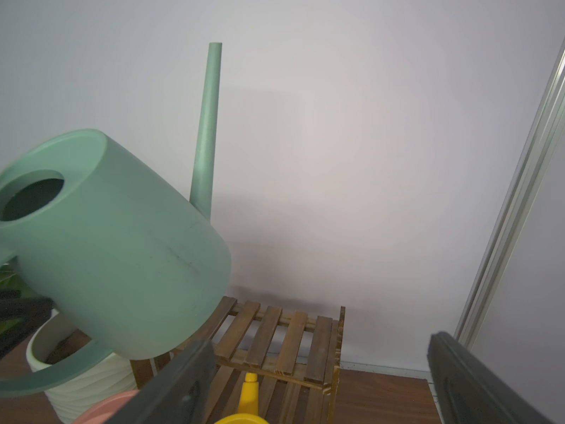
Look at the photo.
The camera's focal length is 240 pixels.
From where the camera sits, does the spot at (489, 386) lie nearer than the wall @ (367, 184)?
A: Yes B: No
A
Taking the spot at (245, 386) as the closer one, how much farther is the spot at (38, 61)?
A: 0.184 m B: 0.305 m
A
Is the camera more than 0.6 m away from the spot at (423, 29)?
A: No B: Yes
A
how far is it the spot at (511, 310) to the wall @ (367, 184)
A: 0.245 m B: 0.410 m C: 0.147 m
B
